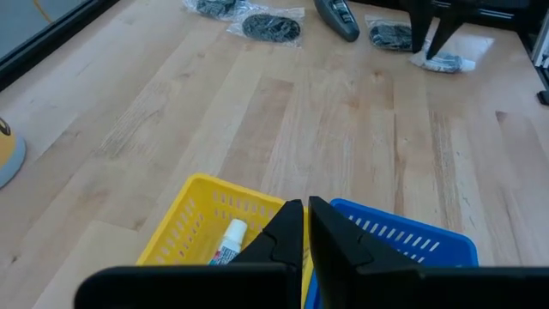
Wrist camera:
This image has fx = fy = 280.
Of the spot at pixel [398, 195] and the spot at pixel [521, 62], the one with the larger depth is the spot at pixel [521, 62].
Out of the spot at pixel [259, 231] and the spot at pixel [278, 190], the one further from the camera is the spot at pixel [278, 190].
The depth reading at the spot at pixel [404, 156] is 0.328 meters.
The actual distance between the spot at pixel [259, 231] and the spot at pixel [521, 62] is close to 0.528 meters.
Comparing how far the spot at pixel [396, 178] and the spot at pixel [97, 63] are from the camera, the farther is the spot at pixel [97, 63].
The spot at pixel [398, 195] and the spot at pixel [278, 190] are 0.129 meters apart.
